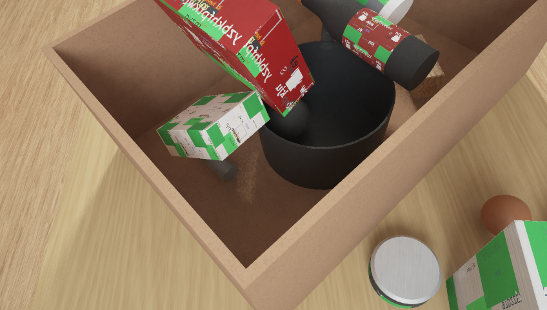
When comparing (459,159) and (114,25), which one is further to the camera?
(459,159)

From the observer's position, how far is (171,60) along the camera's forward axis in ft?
1.961

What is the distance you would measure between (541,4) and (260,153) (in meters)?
0.410

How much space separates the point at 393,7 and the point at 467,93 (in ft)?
0.603

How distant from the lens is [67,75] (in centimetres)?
42.9

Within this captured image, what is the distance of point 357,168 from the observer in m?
0.326

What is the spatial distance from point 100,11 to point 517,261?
2.686m

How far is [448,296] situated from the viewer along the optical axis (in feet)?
1.517

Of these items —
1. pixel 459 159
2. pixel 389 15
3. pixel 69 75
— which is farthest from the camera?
pixel 459 159

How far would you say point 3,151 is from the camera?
184.0 centimetres

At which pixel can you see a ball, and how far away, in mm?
[503, 212], 464 mm

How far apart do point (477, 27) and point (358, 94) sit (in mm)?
249

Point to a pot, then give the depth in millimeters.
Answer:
[334,118], 626 millimeters

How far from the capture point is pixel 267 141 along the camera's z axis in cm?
51.7

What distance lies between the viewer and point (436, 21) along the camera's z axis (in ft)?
2.314

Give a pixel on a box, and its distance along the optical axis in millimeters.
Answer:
[214,125], 426 millimeters

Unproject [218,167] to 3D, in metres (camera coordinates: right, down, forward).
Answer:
(-0.084, 0.019, 0.567)

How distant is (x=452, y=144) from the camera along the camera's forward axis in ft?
1.823

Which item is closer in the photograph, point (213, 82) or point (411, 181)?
point (411, 181)

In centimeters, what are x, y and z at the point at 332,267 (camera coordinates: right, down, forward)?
(7.7, 14.6, 48.3)
